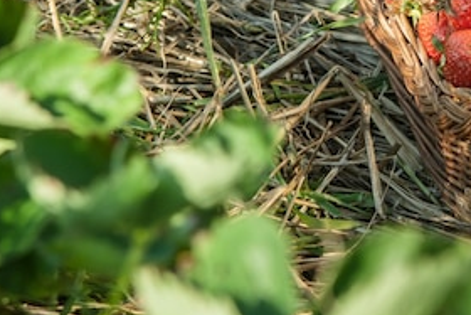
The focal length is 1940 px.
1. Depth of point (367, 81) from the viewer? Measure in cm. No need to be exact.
114 cm
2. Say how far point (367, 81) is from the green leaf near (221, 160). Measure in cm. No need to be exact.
42 cm
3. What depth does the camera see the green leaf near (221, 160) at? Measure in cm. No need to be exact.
71 cm
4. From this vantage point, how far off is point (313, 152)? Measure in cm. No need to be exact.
108 cm
